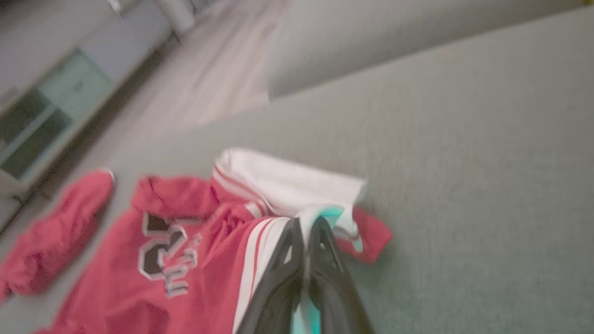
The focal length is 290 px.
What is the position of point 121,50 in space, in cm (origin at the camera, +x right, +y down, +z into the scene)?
(-139.7, -92.4, 239.7)

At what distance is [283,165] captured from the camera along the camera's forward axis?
22.6 cm

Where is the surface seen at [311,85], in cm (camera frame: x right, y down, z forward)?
(2.9, -16.2, 59.9)

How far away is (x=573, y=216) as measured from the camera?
0.154 m

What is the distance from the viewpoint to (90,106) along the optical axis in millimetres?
2099

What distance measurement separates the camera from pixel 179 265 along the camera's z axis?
232 mm

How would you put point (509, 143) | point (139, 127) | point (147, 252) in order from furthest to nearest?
1. point (139, 127)
2. point (147, 252)
3. point (509, 143)

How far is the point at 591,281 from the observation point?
0.429ft

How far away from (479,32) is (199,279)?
0.545 m

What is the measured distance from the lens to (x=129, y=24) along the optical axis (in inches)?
99.33

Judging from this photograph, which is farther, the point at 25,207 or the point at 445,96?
the point at 25,207

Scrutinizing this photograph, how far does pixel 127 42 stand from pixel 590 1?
111.99 inches

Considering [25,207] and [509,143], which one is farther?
[25,207]

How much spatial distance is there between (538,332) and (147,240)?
12.33 inches

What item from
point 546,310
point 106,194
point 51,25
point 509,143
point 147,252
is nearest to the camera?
point 546,310

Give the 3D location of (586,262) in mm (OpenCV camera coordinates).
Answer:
(152, 50, 137)

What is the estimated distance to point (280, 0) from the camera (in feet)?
7.892

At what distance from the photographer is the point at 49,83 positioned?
1.897 m

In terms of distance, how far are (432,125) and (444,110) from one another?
2.0cm

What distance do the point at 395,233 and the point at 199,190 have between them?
18.1 centimetres

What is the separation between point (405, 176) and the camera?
0.221m

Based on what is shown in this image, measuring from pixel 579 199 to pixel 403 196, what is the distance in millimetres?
101

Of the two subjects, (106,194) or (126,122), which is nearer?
(106,194)
